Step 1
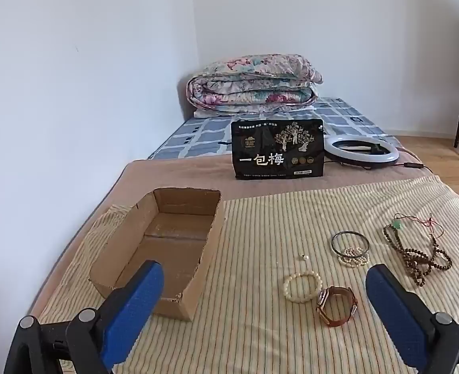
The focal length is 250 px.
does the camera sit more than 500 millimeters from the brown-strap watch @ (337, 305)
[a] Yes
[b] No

b

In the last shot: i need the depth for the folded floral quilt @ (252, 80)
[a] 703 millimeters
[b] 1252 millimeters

b

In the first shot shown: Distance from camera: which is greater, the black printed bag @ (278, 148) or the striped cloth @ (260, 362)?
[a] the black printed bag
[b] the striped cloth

a

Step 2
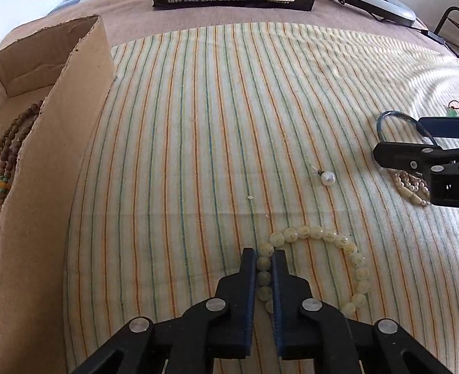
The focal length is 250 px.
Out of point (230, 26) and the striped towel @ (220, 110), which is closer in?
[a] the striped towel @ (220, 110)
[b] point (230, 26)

a

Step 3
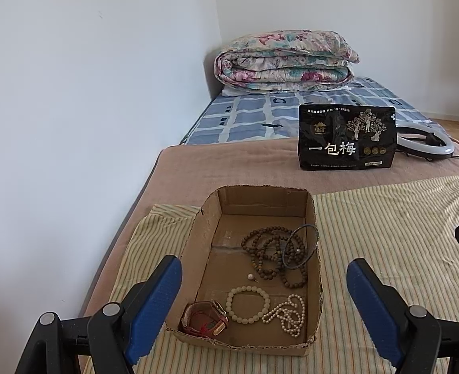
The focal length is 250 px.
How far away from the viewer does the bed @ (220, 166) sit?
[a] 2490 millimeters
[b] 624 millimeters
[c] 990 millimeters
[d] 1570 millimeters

b

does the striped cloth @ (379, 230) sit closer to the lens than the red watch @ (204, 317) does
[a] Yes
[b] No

b

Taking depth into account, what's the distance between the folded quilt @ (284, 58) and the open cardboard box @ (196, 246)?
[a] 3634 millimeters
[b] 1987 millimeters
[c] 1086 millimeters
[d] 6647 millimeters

c

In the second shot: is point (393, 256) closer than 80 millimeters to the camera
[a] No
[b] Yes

a

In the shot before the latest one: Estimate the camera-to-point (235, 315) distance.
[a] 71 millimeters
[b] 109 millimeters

a

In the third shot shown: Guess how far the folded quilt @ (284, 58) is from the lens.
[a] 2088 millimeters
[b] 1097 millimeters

b

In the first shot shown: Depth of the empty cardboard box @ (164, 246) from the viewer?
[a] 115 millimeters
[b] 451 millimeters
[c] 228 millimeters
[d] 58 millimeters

b

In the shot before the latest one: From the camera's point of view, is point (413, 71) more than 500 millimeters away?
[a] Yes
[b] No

b

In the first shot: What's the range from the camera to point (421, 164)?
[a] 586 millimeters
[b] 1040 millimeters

a

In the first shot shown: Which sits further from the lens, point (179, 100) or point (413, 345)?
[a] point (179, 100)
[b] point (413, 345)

a

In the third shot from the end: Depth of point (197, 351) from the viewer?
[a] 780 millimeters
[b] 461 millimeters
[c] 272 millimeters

c

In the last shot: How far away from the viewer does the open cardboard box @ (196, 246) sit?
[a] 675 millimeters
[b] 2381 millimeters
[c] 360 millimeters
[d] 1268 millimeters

c

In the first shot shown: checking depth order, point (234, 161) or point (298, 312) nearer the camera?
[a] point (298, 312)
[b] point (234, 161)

a

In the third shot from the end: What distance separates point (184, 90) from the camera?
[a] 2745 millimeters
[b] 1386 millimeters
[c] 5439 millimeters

b

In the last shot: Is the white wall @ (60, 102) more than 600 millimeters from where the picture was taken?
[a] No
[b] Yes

a

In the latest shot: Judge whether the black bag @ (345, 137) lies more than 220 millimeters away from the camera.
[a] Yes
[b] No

a

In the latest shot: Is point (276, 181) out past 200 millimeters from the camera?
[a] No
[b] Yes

b

